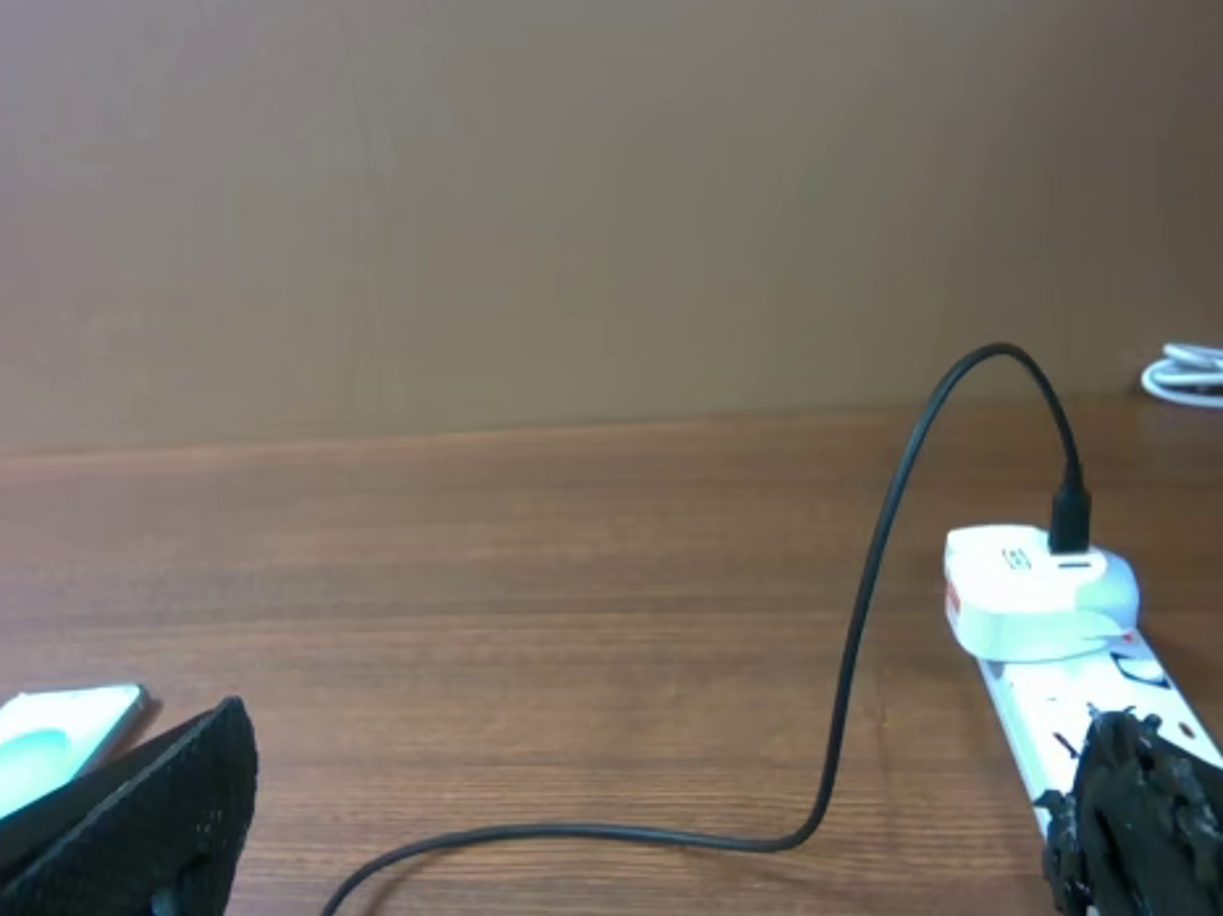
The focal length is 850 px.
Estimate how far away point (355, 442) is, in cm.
62.9
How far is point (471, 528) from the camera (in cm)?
50.4
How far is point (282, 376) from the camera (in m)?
0.634
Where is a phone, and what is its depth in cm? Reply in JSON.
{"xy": [48, 733], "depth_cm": 36.0}
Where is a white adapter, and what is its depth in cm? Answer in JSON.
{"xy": [1045, 604], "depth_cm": 32.2}
